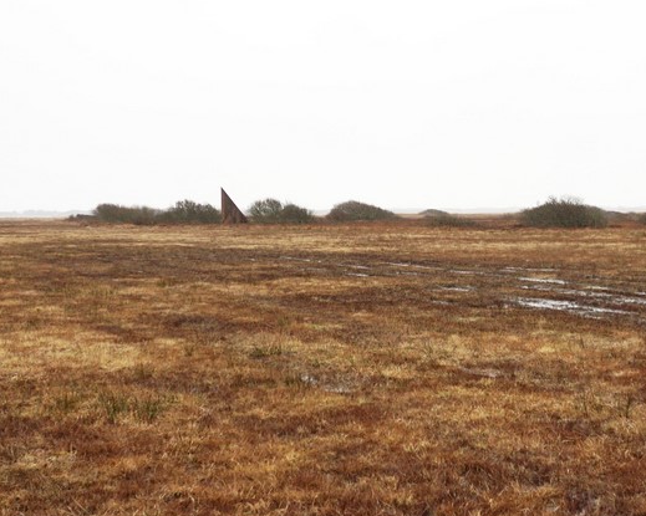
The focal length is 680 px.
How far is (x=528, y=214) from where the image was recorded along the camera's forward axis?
71043 mm

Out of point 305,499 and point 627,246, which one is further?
point 627,246

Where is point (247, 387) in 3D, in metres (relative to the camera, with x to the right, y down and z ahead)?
(-1.22, 2.15, 11.79)

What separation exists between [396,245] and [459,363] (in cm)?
3483

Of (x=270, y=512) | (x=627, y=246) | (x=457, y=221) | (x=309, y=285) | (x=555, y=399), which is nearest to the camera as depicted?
(x=270, y=512)

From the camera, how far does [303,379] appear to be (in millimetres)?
12200

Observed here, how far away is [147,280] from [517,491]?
75.7 ft

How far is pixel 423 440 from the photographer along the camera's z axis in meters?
8.69

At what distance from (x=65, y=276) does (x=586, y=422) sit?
2505cm

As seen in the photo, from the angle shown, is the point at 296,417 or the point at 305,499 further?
the point at 296,417

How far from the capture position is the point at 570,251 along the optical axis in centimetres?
3935

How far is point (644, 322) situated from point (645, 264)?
53.3 feet

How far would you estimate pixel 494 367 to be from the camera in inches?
495

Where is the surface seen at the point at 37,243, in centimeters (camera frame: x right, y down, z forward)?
(-2194, -129, 5640)

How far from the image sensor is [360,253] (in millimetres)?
41463

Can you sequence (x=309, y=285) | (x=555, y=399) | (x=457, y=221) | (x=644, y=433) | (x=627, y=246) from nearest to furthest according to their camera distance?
(x=644, y=433)
(x=555, y=399)
(x=309, y=285)
(x=627, y=246)
(x=457, y=221)

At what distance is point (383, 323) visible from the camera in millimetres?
17381

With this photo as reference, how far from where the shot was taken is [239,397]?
11.2 metres

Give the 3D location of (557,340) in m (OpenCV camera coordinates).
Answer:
(5.17, 1.83, 14.64)

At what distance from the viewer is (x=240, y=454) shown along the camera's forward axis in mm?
8532

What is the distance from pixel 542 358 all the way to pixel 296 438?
6.04 m

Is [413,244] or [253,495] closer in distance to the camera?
[253,495]

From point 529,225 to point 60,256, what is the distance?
46.6 m
